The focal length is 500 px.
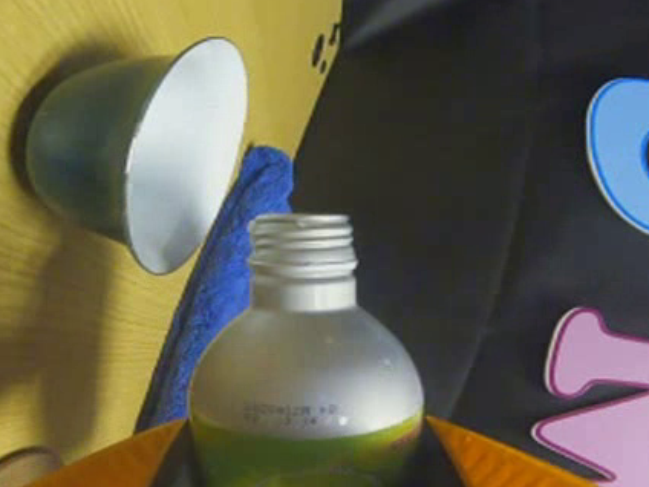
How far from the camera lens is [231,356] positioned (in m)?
0.112

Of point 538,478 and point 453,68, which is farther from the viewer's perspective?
point 453,68

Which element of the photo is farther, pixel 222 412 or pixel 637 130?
pixel 637 130

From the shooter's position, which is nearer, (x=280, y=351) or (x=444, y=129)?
(x=280, y=351)

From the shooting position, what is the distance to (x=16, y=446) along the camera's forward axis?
133 mm

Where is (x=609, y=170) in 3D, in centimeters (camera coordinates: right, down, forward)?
(31.3, -9.0, 46.4)

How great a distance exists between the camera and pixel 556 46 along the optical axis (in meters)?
0.456

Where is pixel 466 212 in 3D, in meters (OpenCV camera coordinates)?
(0.150, -0.038, 0.500)

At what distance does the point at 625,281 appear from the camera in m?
0.438

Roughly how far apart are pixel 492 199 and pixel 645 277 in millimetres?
196

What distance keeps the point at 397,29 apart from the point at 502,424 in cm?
50.7

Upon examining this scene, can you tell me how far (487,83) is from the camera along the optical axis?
51.0cm

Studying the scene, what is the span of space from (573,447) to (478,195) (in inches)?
12.30

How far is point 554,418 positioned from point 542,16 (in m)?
0.476

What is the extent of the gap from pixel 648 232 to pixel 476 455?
46.8 centimetres

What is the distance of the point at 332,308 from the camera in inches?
4.63

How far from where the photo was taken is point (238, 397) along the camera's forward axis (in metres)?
0.106

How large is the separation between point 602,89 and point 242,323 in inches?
20.38

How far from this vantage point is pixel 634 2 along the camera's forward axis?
0.406m

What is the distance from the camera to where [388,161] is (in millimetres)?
535

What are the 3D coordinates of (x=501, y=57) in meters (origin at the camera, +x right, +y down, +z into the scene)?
(0.202, -0.238, 0.491)
